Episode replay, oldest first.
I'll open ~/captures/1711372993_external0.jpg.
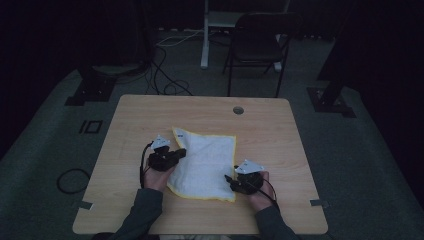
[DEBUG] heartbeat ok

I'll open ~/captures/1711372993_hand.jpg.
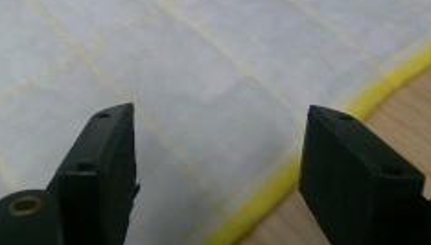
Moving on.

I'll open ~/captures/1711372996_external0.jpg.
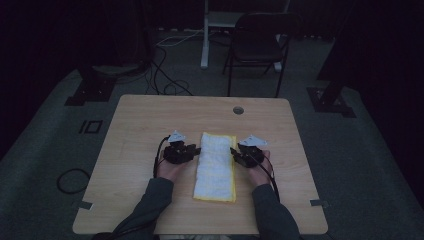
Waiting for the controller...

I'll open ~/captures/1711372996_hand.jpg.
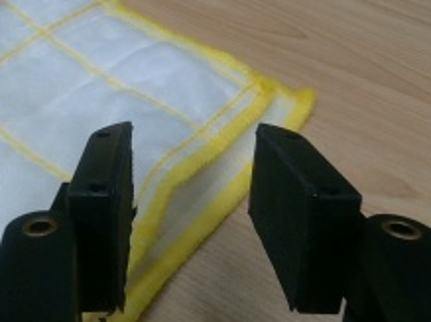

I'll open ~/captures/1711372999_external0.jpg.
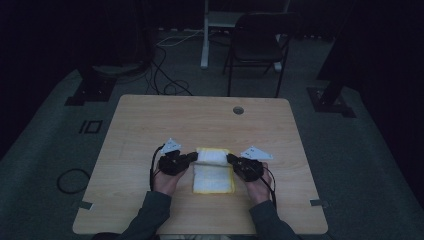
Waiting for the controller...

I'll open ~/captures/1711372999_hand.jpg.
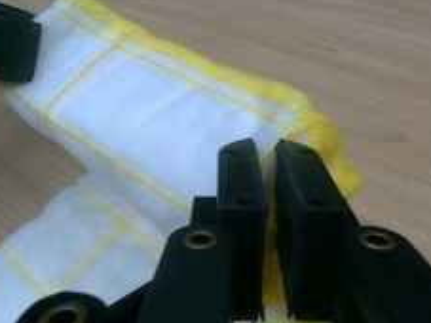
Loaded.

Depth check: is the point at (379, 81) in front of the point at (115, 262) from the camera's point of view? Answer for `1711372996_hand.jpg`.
no
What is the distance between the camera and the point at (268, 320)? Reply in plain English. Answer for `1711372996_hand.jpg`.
The point at (268, 320) sits about 5.5 inches away.
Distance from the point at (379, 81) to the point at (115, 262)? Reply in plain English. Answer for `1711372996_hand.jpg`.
Just about 6.7 inches.
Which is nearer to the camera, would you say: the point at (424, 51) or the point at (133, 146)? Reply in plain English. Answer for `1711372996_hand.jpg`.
The point at (133, 146) is closer to the camera.
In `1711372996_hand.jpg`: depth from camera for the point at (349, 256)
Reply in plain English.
I'd estimate 3.0 inches.
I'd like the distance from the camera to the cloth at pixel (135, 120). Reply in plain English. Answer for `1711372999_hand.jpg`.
Maybe 4.6 inches.
